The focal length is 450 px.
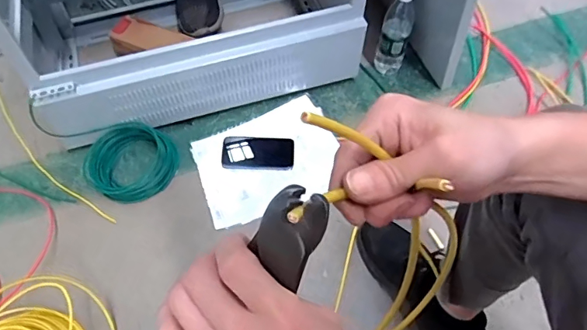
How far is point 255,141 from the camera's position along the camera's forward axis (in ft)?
3.28

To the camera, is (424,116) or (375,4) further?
(375,4)

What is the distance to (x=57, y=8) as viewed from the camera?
106.6 cm

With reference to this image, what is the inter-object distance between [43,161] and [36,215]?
0.453ft

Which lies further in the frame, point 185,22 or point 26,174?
point 185,22

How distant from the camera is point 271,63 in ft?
3.15

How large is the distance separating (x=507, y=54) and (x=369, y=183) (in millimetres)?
1066

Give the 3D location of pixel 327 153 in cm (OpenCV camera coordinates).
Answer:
(7.4, -2.7, 103.0)

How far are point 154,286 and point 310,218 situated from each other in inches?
27.37

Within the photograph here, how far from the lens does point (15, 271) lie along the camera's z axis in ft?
2.80

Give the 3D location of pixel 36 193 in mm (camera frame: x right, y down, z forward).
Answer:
(-552, 62, 931)

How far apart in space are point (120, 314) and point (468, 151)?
746 mm

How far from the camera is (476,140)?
10.52 inches

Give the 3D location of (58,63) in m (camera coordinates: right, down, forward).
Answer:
(-0.583, -0.252, 1.075)

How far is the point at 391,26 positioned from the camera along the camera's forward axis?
1.05 metres

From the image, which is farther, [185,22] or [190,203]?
[185,22]

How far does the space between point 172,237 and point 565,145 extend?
0.74 metres

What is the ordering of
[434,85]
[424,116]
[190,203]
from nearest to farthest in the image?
[424,116]
[190,203]
[434,85]

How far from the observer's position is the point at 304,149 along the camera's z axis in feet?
3.35

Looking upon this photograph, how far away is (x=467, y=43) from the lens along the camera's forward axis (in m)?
1.19

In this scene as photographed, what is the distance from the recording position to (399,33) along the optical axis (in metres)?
1.05

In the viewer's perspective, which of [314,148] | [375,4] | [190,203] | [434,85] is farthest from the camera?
[375,4]

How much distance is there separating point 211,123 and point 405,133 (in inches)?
32.21
